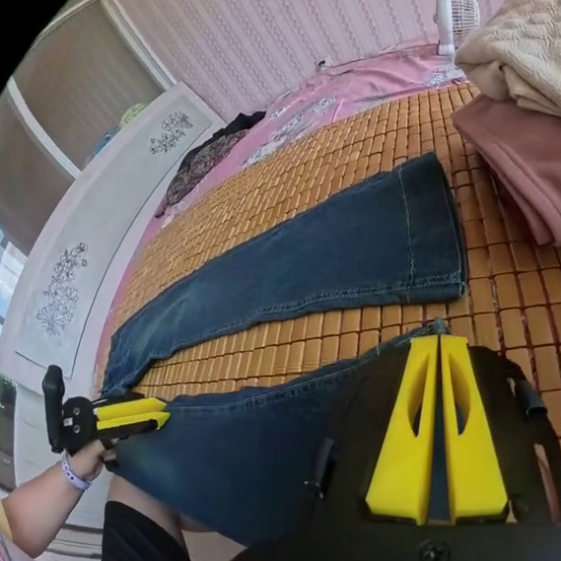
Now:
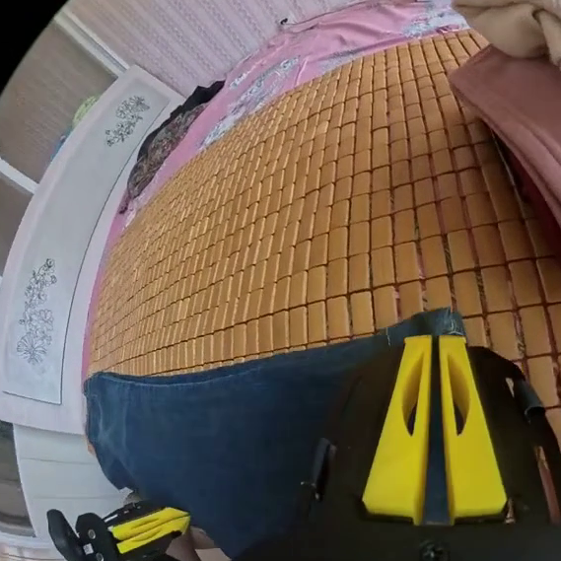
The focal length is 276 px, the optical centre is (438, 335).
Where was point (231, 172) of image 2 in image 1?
[273, 185]
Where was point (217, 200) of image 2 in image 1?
[259, 207]
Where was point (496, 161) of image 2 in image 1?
[486, 180]
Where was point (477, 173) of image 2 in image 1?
[472, 188]
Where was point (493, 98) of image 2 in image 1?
[478, 127]
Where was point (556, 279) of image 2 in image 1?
[527, 258]
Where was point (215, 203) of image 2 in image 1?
[257, 209]
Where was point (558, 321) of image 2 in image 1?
[528, 288]
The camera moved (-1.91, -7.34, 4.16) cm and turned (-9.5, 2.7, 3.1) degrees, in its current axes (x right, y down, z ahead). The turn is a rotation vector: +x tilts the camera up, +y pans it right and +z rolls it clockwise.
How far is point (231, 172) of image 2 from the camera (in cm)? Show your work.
In image 1: (273, 185)
Lens distortion: too large to triangulate
Estimated depth ≈ 34.1 cm
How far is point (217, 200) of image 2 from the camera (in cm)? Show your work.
In image 1: (259, 207)
Lens distortion: too large to triangulate
Estimated depth ≈ 33.1 cm
